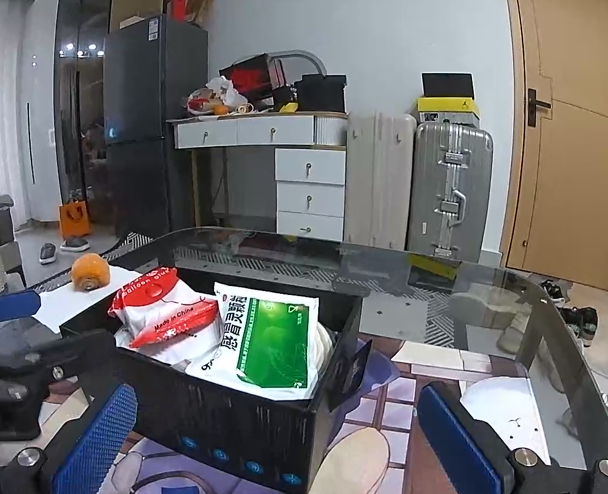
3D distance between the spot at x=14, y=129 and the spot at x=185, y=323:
3478 millimetres
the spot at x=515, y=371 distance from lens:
244 millimetres
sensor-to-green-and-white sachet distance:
191 millimetres
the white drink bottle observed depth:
Not in this picture
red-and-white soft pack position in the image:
x=166, y=311
